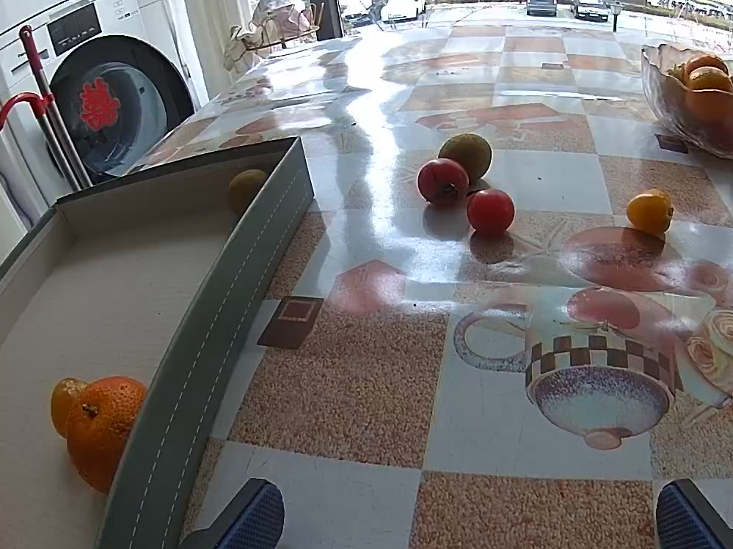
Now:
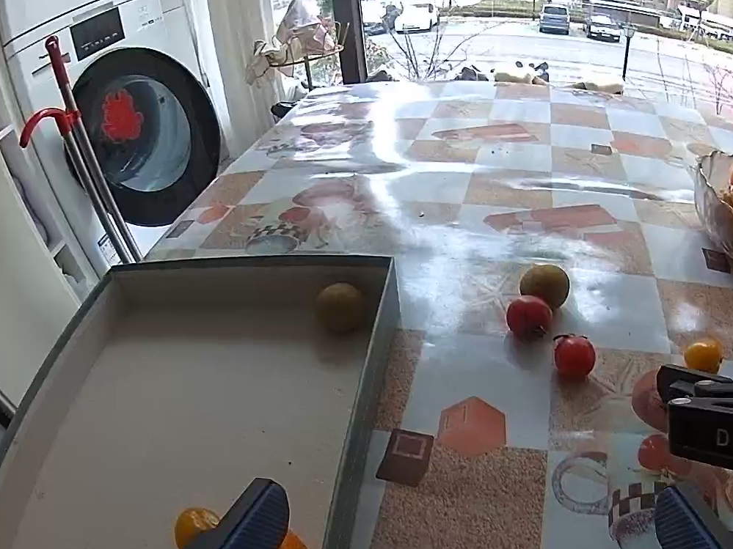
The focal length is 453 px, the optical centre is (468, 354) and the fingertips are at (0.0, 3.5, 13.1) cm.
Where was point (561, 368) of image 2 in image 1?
[473, 224]
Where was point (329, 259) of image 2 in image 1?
[240, 150]
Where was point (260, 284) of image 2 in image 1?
[183, 190]
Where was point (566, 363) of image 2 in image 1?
[479, 217]
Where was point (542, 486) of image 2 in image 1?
[441, 341]
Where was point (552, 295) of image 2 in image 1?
[472, 163]
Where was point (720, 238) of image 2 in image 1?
[673, 120]
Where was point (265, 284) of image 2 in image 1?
[188, 189]
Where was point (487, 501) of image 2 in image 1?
[373, 360]
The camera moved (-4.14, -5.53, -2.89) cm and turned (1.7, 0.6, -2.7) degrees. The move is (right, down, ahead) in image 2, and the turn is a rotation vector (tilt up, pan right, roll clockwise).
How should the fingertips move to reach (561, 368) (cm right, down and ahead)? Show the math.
Match in image 1: (473, 224)
Lens distortion: small
With the camera's turn undone = (473, 224) rotated by (-1.7, -0.6, 2.7) degrees = (474, 239)
Parallax in y = 239 - 368 = -129 px
Pixels from centre = 239 - 354 = -115 px
Depth = (focal length × move down - pixels from centre × move ahead) / parallax = (453 × (-5.53) - (-115) × (-2.89)) / (-129) = (-2505.09 - 332.35) / (-129) = -2837.44 / (-129) = 22.0 cm
Right of the camera = (x - centre x) × depth / focal length = (561 - 468) × 22.0 / 453 = 4.5 cm
Down from the camera = (y - centre y) × depth / focal length = (368 - 354) × 22.0 / 453 = 0.7 cm
Offset = (right, down, depth) - fingertips = (4.5, 0.7, 22.0) - (0.0, 3.5, 13.1) = (4.5, -2.8, 8.9) cm
Would the fingertips close on that exact spot? no
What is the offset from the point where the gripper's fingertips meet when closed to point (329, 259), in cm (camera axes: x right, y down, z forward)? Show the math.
Match in image 1: (240, 150)
Lens distortion: too large to triangulate
Depth ≈ 23.0 cm
Right of the camera ≈ -7.4 cm
Down from the camera ≈ -5.1 cm
Offset = (right, down, depth) - fingertips = (-7.4, -5.1, 23.0) - (0.0, 3.5, 13.1) = (-7.4, -8.6, 9.9) cm
Would the fingertips close on that exact spot? no
